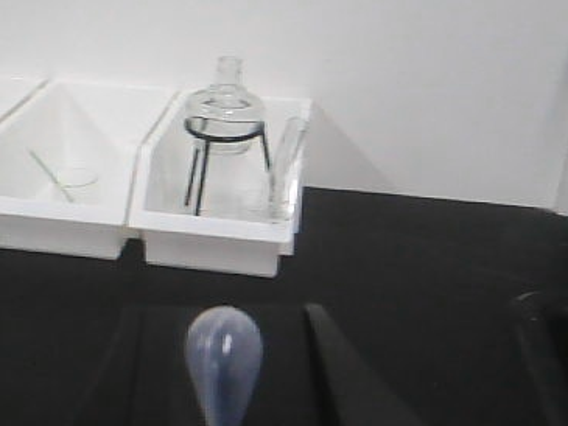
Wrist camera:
Q1. Depth of the spot at pixel column 133, row 229 from the viewer, in mm? Leave out the unit.
A1. 718

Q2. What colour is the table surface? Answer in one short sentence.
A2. The table surface is black.

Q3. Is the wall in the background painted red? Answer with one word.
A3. No

Q4. Now find how far the spot at pixel column 402, row 25 is from the spot at pixel column 241, row 235. (in mm) Leave out the unit.
A4. 311

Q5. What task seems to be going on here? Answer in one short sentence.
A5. Laboratory glassware and tools seem to be being handled or sorted into bins.

Q6. Of the spot at pixel column 402, row 25 and the pale bluish-white dropper at pixel column 223, row 373, which is a longer way from the camera?
A6. spot at pixel column 402, row 25

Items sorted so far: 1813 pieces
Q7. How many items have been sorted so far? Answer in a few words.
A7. 1813 pieces

Q8. Please verify whether the lens is less than 400 millimeters from the spot at pixel column 368, row 95.
A8. no

